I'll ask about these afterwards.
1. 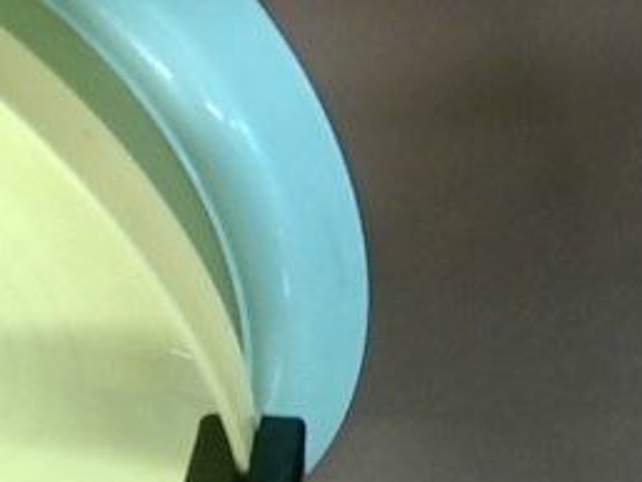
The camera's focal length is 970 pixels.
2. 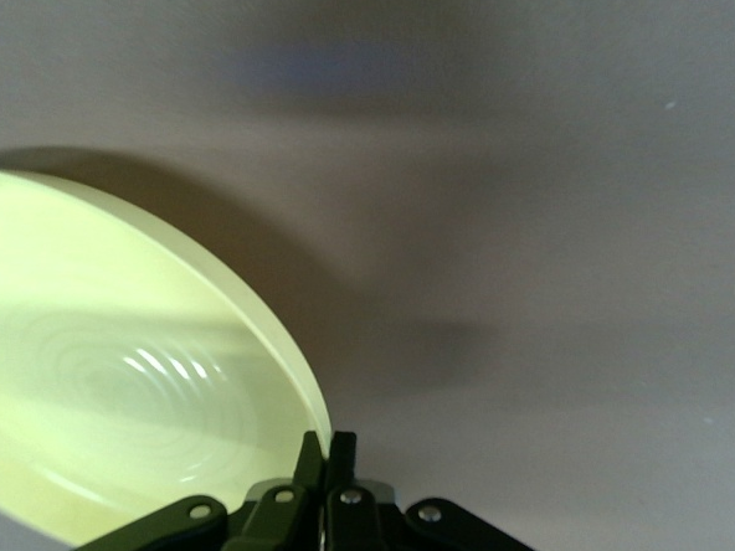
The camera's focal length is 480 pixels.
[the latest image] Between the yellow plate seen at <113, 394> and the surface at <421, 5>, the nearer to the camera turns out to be the surface at <421, 5>.
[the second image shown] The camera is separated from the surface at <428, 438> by 199 millimeters.
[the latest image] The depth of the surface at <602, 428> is 193 millimeters.
